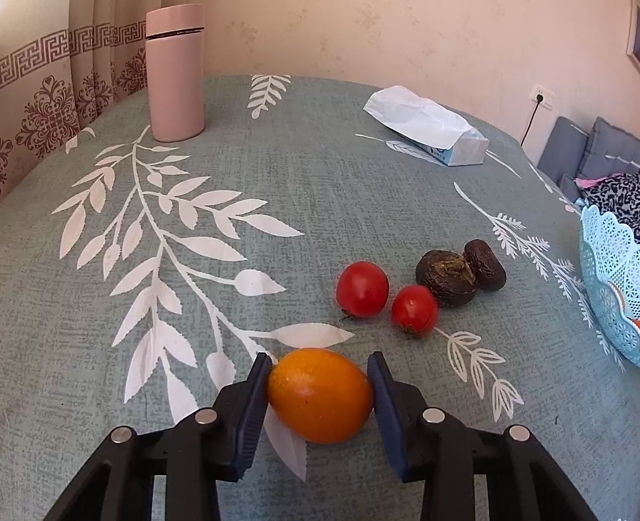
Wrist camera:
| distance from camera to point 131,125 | 0.31 meters. |
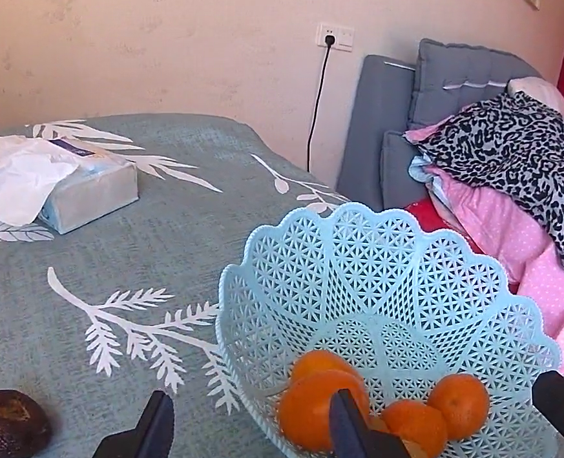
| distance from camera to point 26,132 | 0.41 meters. |
